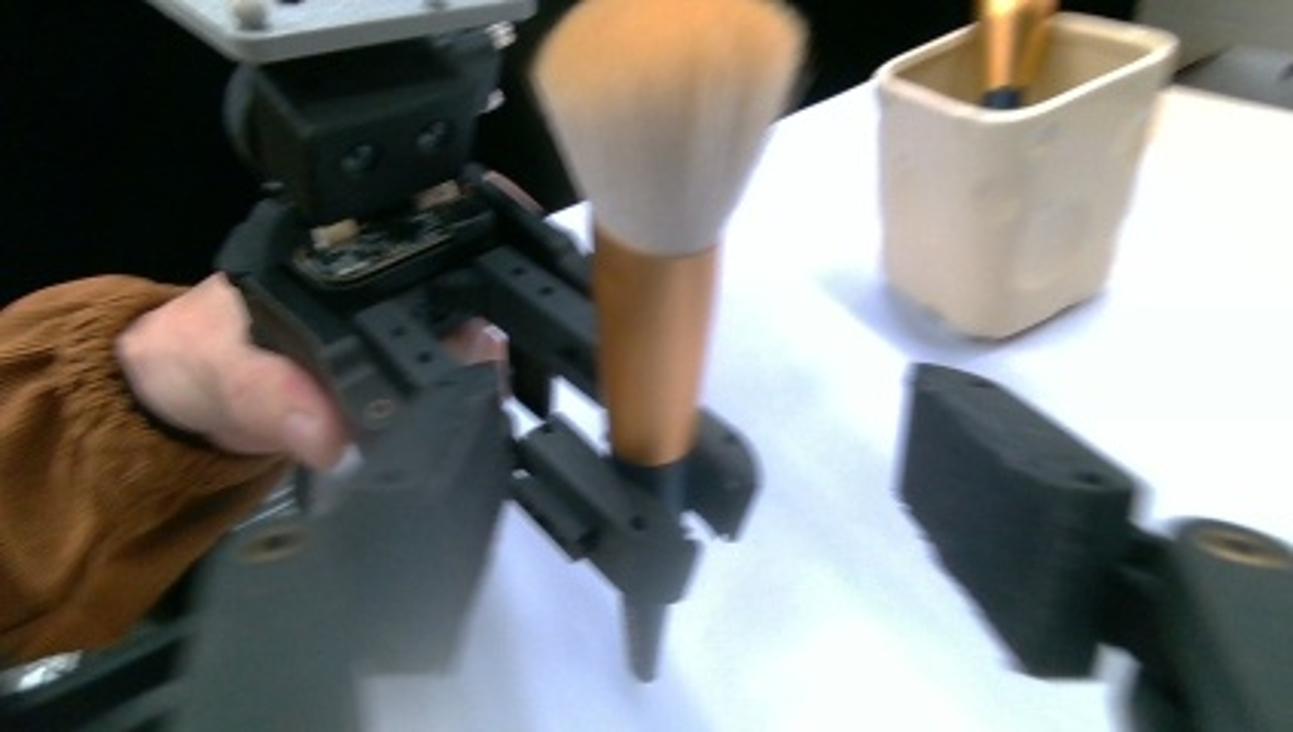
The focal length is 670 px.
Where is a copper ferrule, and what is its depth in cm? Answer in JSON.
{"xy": [654, 291], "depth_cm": 10.1}
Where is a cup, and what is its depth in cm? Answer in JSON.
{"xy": [1007, 181], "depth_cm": 23.7}
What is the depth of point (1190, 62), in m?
1.285
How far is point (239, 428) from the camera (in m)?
0.178
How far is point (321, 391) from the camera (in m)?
0.150
